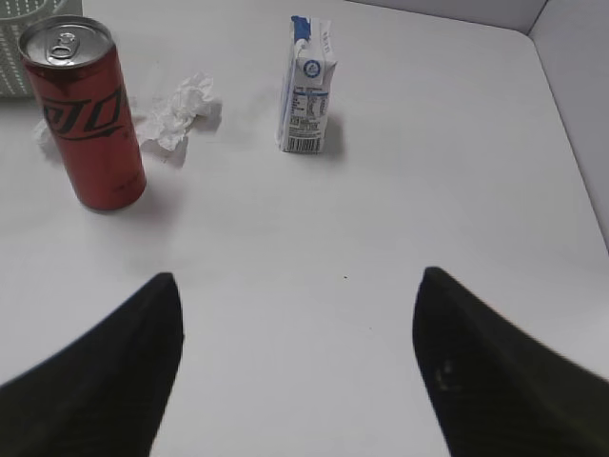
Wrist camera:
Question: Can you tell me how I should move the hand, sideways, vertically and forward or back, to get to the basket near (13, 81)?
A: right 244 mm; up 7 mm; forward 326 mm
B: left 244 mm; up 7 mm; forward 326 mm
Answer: B

